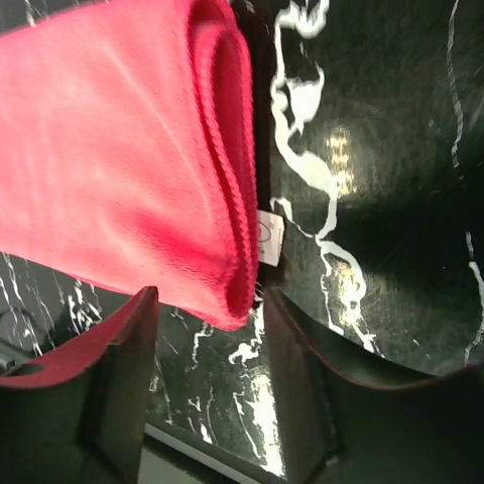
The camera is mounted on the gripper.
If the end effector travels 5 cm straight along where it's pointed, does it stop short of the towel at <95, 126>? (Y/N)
Y
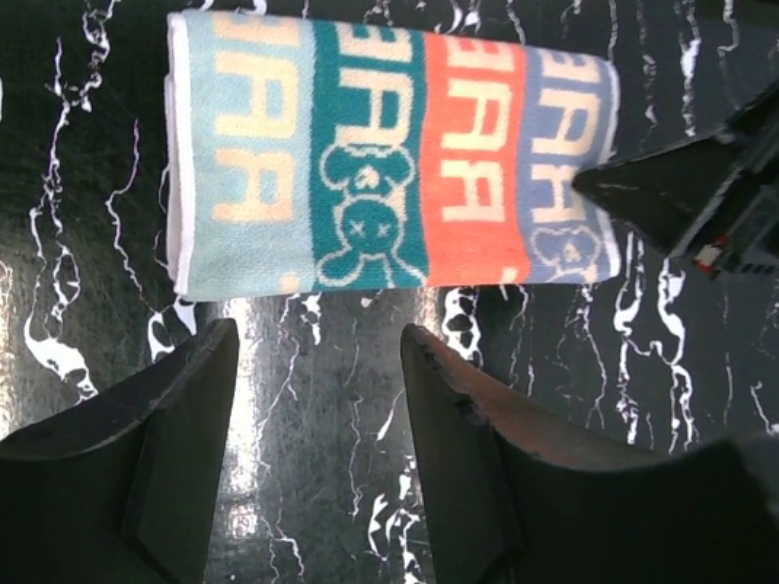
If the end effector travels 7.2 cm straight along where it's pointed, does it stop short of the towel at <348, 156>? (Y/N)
Y
